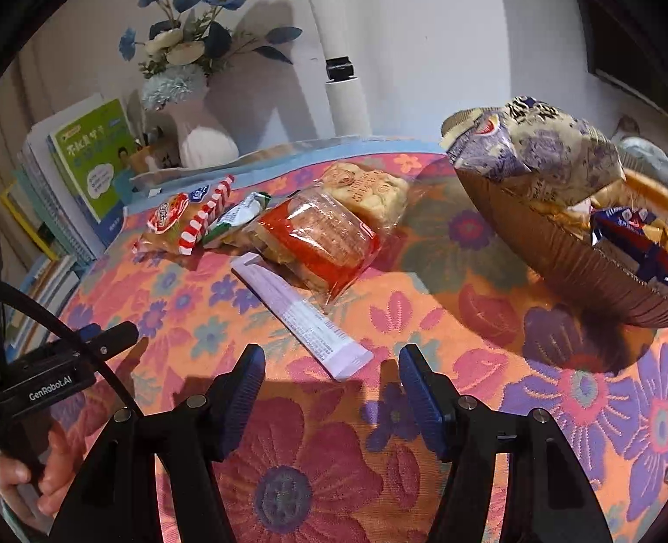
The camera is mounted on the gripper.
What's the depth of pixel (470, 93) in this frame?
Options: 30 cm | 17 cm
30 cm

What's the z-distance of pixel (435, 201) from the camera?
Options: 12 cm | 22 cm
22 cm

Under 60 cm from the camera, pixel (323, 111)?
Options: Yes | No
Yes

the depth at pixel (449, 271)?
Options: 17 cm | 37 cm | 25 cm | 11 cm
17 cm

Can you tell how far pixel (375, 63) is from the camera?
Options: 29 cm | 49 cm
29 cm

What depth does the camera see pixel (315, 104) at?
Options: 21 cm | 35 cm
35 cm

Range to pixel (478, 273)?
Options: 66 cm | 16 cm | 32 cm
16 cm

